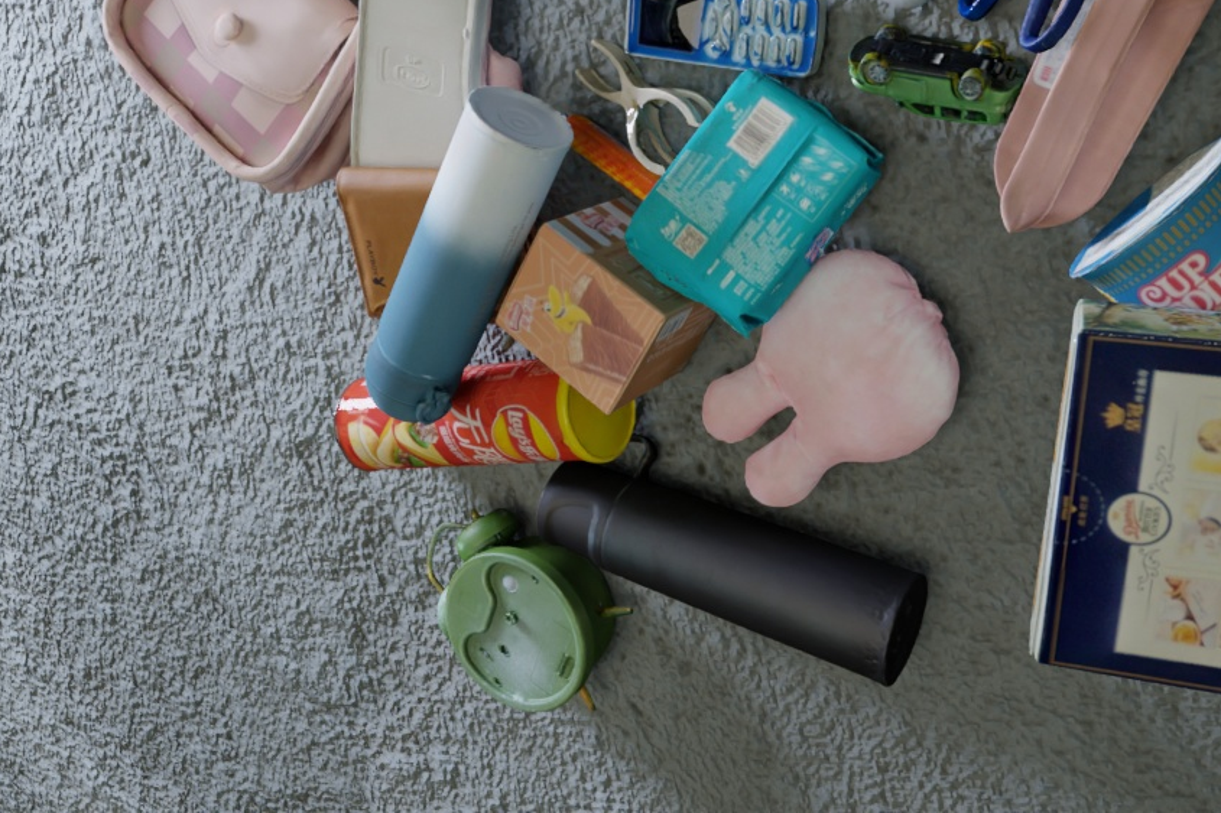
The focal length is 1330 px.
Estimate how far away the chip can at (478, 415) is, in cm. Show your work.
Opposite edges: (333, 419), (637, 409)
Physical size across the view ≈ 20.4 cm
Size in pixels = √((637 - 333)² + (419 - 409)²) = 304 px
Distance = focal length · physical size / size in pixels = 1330 · 20.4 / 304 = 89.2 cm
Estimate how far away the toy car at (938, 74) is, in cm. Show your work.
Opposite edges: (848, 61), (1022, 87)
Physical size across the view ≈ 9.3 cm
Size in pixels = √((1022 - 848)² + (87 - 61)²) = 176 px
Distance = focal length · physical size / size in pixels = 1330 · 9.3 / 176 = 70.3 cm
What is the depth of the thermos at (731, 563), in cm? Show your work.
Opposite edges: (552, 472), (913, 648)
Physical size across the view ≈ 24.9 cm
Size in pixels = √((913 - 552)² + (648 - 472)²) = 402 px
Distance = focal length · physical size / size in pixels = 1330 · 24.9 / 402 = 82.4 cm
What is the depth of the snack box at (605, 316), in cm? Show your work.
Opposite edges: (541, 225), (656, 386)
Physical size across the view ≈ 12.0 cm
Size in pixels = √((656 - 541)² + (386 - 225)²) = 198 px
Distance = focal length · physical size / size in pixels = 1330 · 12.0 / 198 = 80.6 cm
